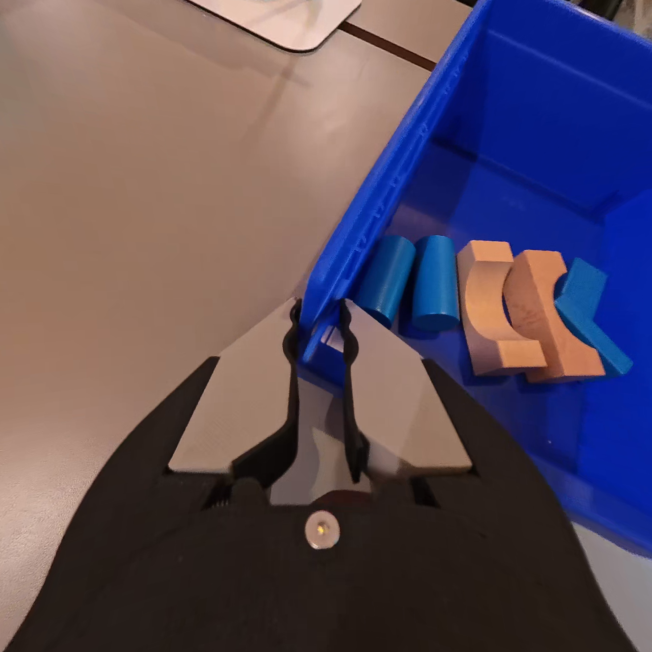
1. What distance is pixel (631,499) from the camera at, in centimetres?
16.0
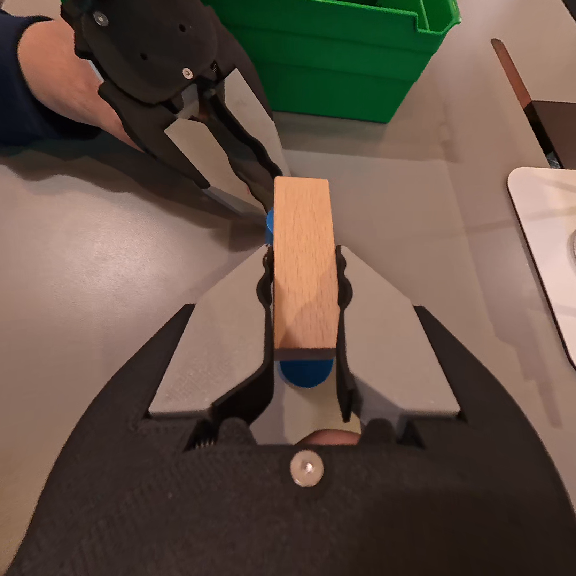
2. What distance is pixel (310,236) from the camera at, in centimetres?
13.3
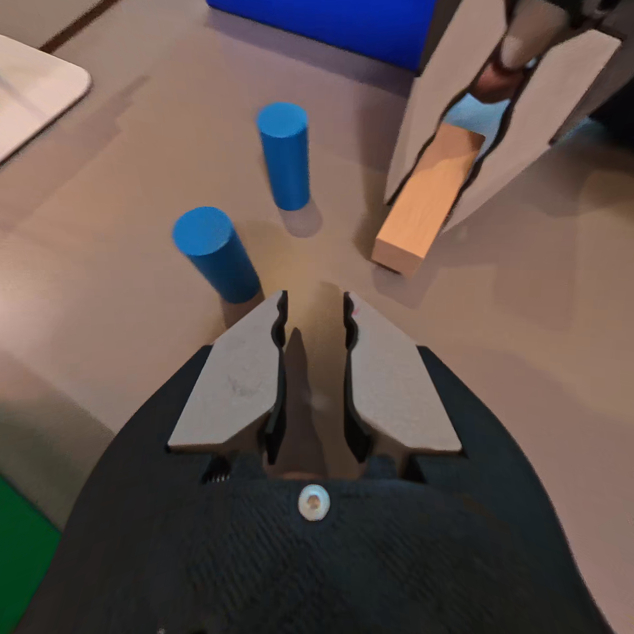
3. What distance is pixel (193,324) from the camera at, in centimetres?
17.9
